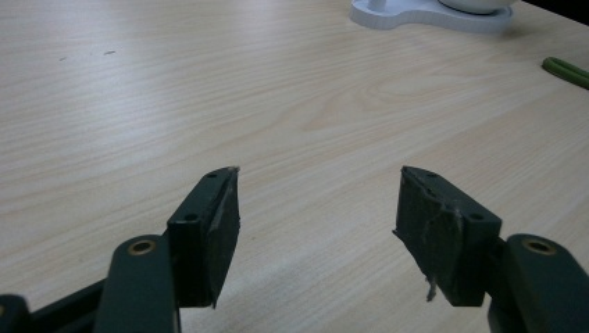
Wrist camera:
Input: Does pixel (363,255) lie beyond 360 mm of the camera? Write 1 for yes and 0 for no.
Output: 0
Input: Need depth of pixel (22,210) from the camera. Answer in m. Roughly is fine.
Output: I'd estimate 0.14 m.
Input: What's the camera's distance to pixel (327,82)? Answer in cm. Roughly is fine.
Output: 25 cm.
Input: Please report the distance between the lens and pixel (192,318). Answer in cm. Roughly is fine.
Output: Looks like 12 cm.
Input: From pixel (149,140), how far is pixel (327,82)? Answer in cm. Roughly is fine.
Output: The distance is about 15 cm.
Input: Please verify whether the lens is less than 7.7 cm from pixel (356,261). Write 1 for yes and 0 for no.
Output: 0
